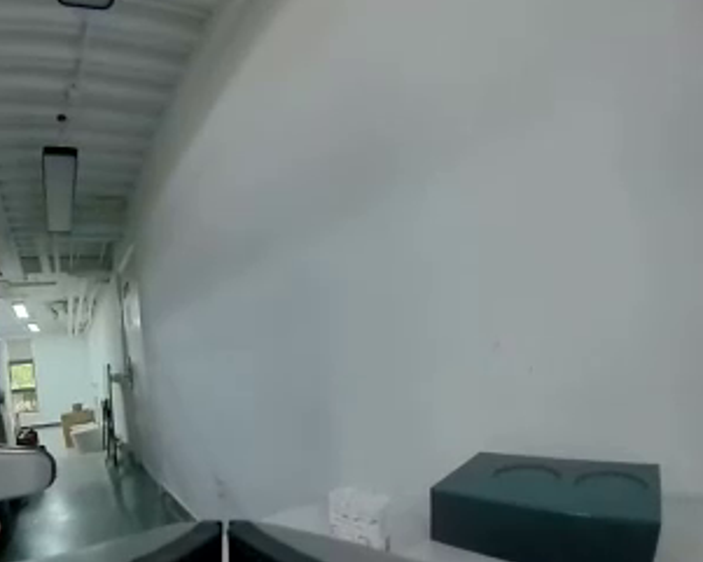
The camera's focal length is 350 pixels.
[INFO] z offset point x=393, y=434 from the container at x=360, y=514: 38.8 cm
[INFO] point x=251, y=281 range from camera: 112.2 cm
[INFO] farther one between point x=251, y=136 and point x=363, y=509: Point x=251, y=136
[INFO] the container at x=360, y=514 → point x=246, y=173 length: 106.0 cm
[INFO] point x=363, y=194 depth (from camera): 79.6 cm
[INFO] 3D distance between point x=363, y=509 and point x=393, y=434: 40.1 cm
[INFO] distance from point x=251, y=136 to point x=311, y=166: 34.2 cm
